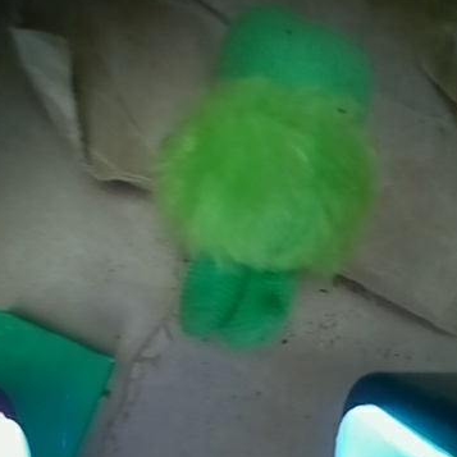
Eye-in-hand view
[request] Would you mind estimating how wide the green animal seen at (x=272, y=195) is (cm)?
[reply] Maybe 4.3 centimetres.
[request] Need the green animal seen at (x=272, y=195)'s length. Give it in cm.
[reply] About 7.3 centimetres, I think.
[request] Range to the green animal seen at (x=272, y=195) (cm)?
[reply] I'd say 7.7 centimetres.
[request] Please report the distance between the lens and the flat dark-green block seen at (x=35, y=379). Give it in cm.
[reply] About 8.7 centimetres from the camera.
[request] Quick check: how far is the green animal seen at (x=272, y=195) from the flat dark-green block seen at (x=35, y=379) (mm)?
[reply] It comes to 60 millimetres.
